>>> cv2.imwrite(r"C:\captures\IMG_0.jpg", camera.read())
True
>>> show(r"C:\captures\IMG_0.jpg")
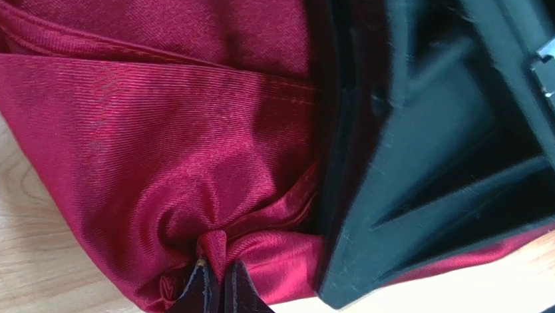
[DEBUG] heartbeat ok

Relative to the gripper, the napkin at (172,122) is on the left.
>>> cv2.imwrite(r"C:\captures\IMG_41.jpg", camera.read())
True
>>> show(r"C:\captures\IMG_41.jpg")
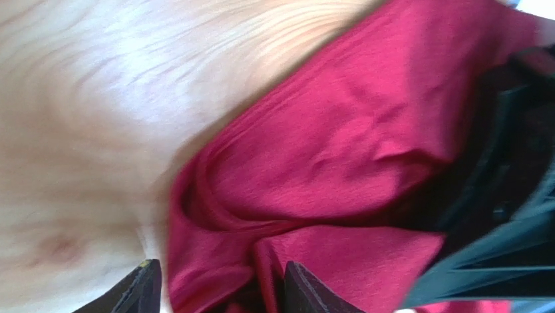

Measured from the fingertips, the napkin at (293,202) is 4.7 cm away.
